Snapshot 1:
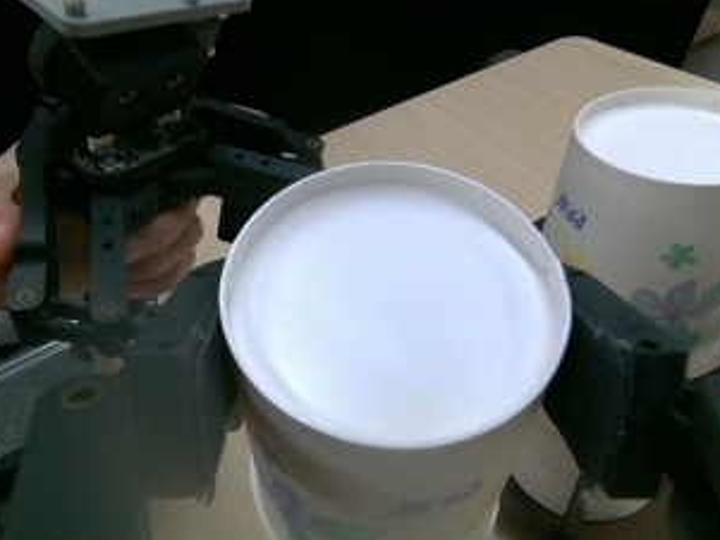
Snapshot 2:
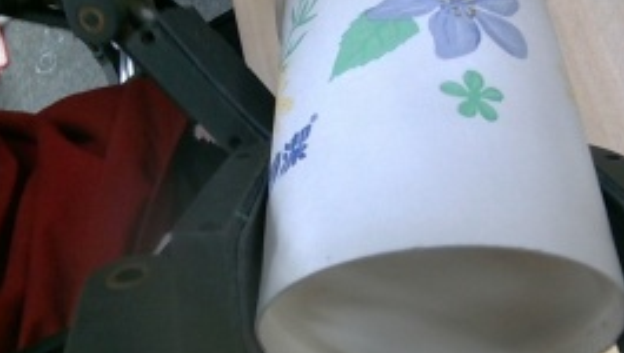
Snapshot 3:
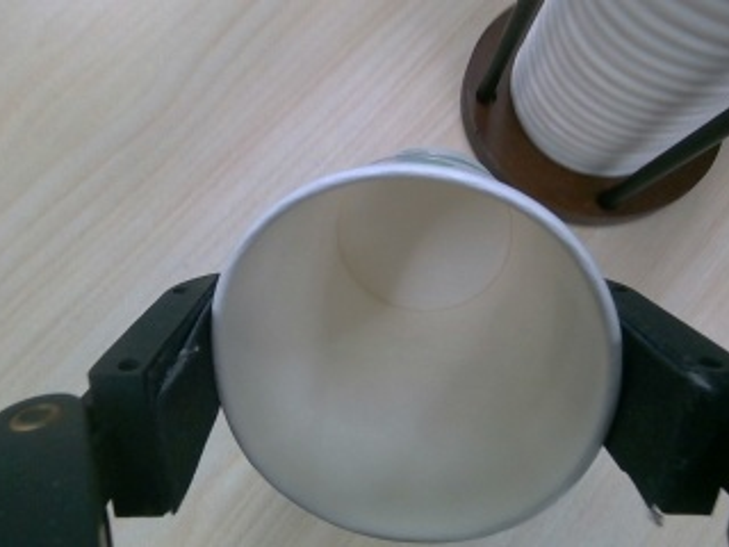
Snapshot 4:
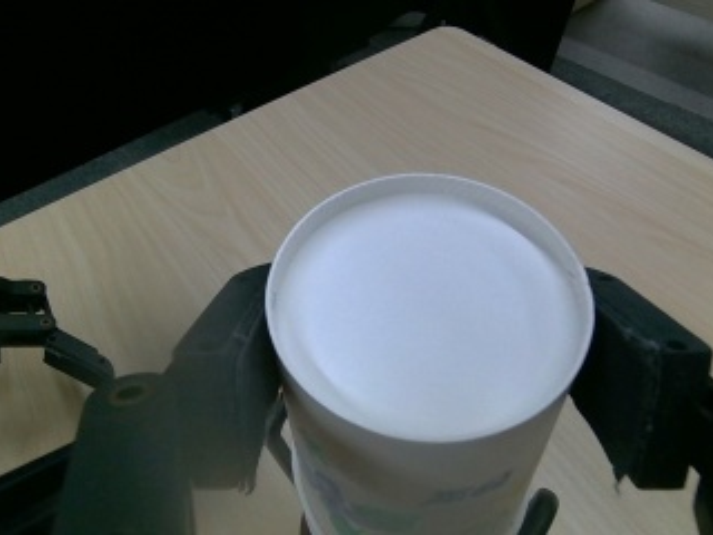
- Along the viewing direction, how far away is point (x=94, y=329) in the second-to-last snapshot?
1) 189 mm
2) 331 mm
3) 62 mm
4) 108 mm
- 1
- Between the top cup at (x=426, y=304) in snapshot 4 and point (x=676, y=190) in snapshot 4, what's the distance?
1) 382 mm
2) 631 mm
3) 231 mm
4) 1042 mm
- 1
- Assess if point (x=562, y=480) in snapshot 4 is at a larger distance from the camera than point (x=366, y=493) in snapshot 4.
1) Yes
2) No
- 1
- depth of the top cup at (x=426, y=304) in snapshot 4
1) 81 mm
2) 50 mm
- 1
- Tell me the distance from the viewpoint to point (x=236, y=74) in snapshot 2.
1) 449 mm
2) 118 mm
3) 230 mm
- 2
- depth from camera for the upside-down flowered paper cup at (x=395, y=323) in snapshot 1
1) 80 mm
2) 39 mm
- 1
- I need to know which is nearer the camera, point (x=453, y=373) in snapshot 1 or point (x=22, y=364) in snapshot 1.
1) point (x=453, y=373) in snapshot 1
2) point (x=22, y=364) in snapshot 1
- 1
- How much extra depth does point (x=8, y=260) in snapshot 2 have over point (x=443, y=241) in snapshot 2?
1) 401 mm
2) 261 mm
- 2
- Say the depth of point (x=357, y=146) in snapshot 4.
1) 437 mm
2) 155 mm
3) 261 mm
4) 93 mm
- 1
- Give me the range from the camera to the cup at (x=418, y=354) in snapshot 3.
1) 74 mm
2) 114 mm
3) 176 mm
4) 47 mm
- 2
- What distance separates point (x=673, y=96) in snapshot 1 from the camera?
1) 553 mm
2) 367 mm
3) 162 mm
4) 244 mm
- 3
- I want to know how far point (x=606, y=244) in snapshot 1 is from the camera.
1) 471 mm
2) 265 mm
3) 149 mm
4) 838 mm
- 3
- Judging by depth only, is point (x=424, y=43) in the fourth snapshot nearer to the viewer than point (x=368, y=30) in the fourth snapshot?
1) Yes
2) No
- 1
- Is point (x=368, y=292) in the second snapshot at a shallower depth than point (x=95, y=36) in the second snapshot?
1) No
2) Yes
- 2
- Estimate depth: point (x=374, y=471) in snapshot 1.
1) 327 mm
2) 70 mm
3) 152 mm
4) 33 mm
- 2
